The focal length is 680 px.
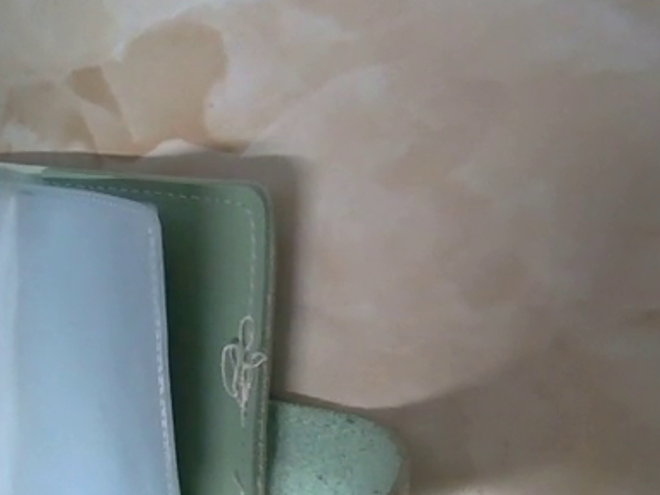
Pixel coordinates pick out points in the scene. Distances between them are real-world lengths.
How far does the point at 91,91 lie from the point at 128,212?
0.038 m

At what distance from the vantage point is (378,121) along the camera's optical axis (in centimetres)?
12.3

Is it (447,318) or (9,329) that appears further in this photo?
(9,329)

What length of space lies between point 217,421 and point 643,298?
0.082 meters

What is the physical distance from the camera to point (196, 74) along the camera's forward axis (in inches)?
5.48

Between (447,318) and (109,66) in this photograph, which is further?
(109,66)

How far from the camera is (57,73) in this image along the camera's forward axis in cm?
15.5

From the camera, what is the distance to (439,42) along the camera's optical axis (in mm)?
117

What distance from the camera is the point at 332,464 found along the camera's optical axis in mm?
128

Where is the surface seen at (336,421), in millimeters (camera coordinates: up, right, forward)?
(-33, 1, 128)

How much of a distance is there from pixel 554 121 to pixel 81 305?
3.73 inches

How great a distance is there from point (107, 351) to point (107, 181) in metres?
0.035

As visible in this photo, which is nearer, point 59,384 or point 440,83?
point 440,83

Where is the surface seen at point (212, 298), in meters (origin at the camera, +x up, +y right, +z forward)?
(-0.010, -0.022, 0.132)

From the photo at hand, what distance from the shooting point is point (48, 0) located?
0.155 meters

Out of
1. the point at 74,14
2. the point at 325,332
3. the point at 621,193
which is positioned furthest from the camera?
the point at 74,14

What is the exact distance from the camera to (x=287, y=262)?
0.132m

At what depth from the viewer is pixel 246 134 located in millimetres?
135

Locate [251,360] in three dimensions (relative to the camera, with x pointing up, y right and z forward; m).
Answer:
(-0.021, -0.015, 0.129)

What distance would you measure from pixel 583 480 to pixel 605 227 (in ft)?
0.140

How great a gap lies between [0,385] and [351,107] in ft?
0.319

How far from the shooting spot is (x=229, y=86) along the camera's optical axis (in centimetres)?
13.6

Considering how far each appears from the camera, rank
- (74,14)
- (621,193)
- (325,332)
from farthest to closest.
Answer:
(74,14), (325,332), (621,193)
